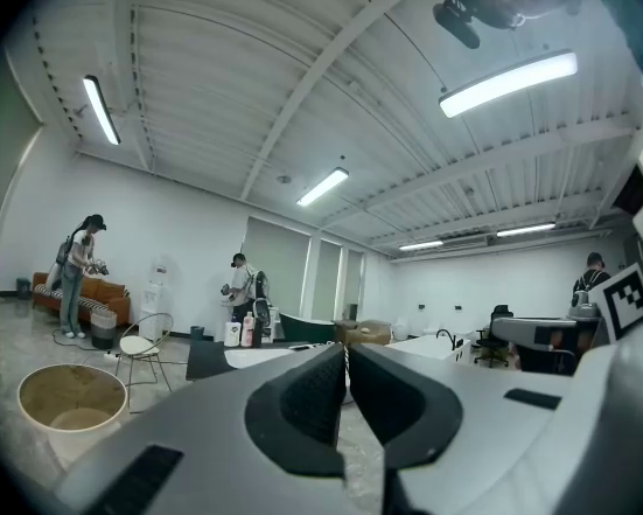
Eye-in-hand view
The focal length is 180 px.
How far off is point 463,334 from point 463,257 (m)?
Roughly 2.07m.
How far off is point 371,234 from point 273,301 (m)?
Roughly 3.02m.
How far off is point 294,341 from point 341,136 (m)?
Roughly 3.39m.
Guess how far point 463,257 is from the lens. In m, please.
Roughly 3.93m.
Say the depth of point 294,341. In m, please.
Roughly 3.19m.
